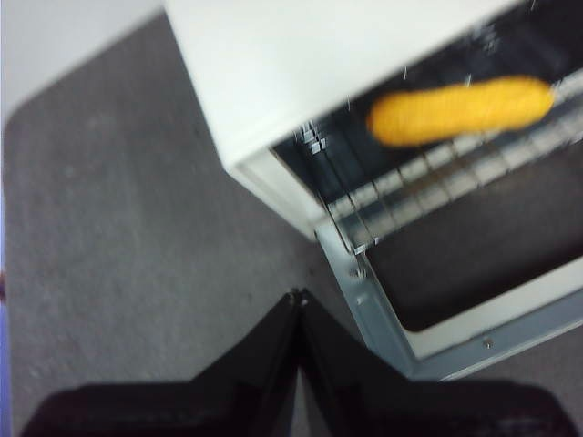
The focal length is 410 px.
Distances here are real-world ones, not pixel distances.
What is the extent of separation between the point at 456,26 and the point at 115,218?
483mm

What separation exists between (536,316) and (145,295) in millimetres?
413

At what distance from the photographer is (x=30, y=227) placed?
2.022 feet

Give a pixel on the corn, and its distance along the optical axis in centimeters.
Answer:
(460, 109), 29.2 centimeters

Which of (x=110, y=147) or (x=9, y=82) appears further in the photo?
(x=9, y=82)

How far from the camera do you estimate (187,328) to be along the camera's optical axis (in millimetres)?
464

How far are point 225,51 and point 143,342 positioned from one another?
345mm

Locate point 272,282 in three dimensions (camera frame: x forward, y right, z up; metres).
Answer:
(0.445, -0.028, -0.069)

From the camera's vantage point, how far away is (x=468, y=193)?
0.40 meters

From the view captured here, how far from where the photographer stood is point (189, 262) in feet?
1.62

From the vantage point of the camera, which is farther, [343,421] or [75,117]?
[75,117]

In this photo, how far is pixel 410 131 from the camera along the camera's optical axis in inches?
11.59

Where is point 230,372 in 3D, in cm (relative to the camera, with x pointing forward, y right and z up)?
(8.1, -1.3, -3.0)

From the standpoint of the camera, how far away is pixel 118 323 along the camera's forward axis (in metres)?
0.50

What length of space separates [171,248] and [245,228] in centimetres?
10.1

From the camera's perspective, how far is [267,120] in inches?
10.15

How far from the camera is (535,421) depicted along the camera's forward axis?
0.05 metres

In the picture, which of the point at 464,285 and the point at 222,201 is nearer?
the point at 464,285

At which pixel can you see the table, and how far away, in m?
[138, 237], 0.535 m
